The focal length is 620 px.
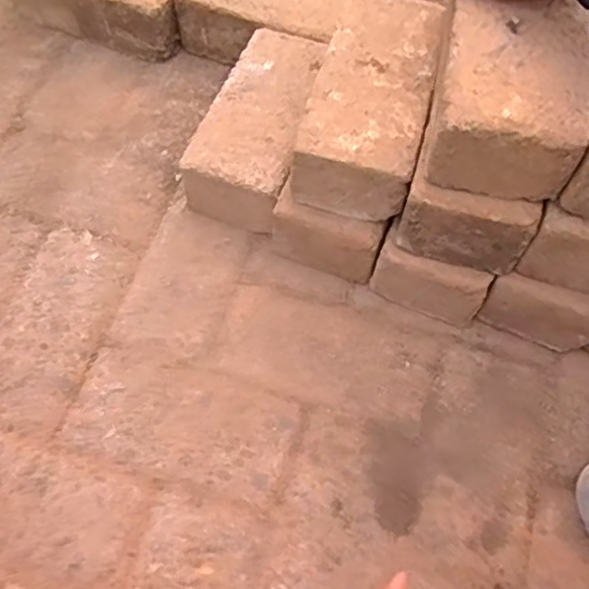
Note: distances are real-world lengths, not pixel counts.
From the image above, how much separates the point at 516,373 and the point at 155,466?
1.149ft

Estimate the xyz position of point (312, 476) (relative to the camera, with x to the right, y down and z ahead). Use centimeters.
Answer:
(1.6, 16.3, 54.5)

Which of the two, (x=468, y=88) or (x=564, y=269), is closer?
(x=468, y=88)

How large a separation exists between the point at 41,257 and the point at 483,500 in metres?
0.493

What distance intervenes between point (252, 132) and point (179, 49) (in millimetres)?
225

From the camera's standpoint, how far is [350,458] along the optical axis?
21.84 inches

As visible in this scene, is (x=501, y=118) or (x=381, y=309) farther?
(x=381, y=309)

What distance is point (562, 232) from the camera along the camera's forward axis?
0.480 metres

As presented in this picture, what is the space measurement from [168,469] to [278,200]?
0.863 ft

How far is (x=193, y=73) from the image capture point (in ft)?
2.483

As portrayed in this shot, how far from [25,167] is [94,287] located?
182 mm

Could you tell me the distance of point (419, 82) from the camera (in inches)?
21.31

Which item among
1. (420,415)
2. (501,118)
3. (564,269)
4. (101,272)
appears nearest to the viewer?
(501,118)

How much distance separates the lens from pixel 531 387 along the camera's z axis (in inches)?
23.10

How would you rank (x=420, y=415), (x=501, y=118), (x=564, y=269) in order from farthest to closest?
(x=420, y=415)
(x=564, y=269)
(x=501, y=118)

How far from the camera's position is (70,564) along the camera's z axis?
50.9 centimetres

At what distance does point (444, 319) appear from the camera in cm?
61.0

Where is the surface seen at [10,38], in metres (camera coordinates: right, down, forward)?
(-0.355, -0.320, 0.781)

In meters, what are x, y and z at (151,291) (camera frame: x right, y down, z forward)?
(-0.144, -0.003, 0.622)

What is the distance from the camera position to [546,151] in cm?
42.8

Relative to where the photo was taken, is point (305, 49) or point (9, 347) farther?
point (305, 49)

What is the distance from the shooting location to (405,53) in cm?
55.3

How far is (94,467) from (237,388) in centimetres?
14.5
